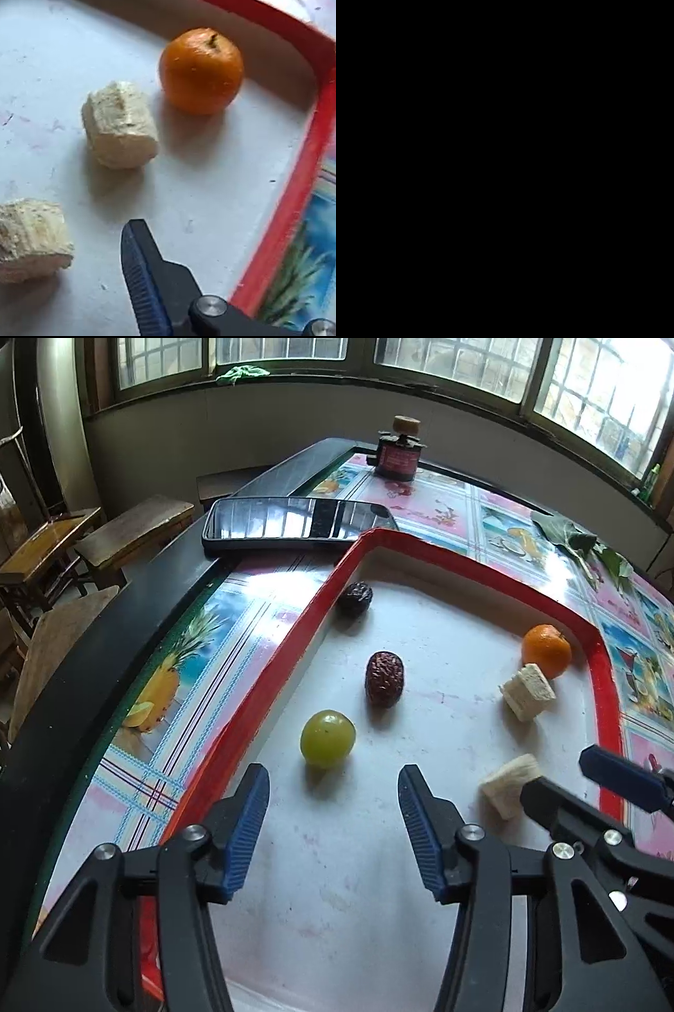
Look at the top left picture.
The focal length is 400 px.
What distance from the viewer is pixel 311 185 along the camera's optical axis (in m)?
0.136

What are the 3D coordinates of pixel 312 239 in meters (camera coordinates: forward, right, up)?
(0.160, 0.063, -0.030)

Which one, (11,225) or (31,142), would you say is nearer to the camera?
(11,225)

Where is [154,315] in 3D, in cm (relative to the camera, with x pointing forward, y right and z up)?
(8.5, -0.2, -3.3)

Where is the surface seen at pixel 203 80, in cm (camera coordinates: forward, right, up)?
(15.5, 1.5, 3.4)

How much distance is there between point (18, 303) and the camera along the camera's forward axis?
0.433 feet

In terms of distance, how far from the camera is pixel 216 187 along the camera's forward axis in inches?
6.41

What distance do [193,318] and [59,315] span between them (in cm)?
7.0

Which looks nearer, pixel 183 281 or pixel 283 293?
pixel 183 281

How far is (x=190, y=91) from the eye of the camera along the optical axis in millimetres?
158

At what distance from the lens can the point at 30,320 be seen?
0.130 meters

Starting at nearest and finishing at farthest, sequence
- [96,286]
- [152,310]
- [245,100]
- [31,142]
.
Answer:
[152,310] < [96,286] < [31,142] < [245,100]

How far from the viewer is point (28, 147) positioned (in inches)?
6.31

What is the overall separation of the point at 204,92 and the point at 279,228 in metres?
0.061

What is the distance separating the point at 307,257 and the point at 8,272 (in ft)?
0.383

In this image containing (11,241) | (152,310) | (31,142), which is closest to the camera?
(152,310)

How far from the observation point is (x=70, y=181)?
156 millimetres

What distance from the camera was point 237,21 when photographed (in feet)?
0.612

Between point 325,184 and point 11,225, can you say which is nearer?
point 11,225

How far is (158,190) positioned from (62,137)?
4.7 cm

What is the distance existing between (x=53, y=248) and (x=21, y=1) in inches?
6.01

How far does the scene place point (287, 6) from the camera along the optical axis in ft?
0.741

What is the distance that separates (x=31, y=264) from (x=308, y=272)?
0.109 metres
